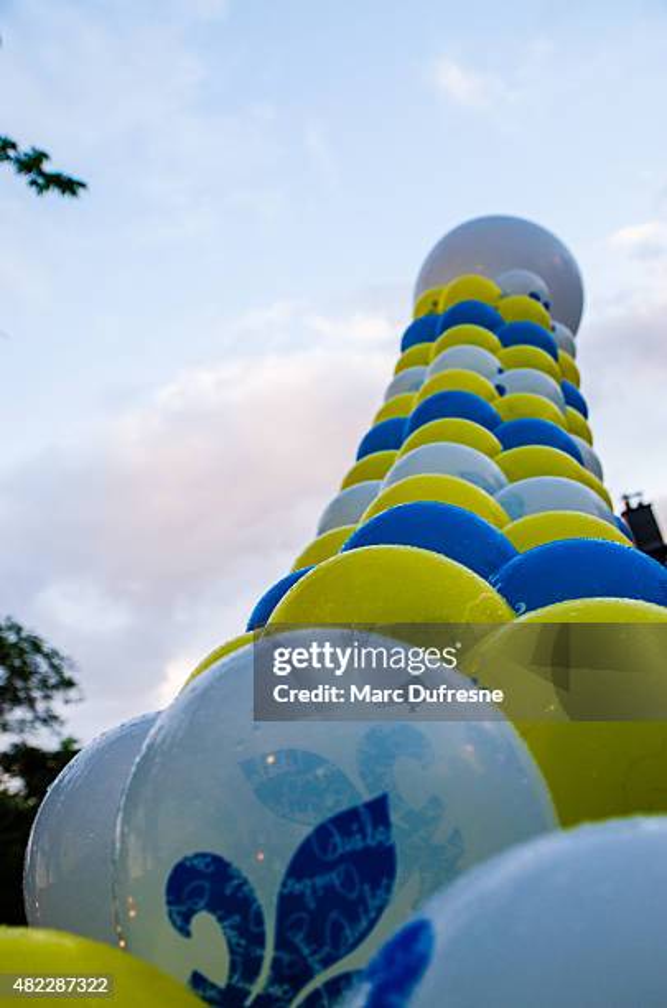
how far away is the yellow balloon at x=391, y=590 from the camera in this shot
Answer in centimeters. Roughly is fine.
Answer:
I'd estimate 168 centimeters.
